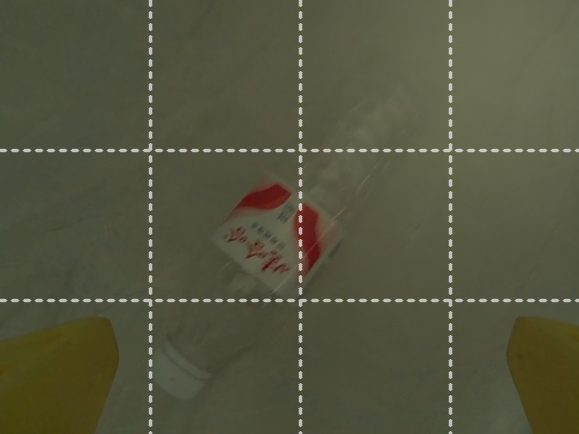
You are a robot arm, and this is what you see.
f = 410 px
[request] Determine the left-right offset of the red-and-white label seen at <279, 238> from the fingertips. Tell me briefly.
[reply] From here, 1.6cm left.
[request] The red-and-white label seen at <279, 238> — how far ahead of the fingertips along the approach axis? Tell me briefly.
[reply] Around 10.8cm forward.
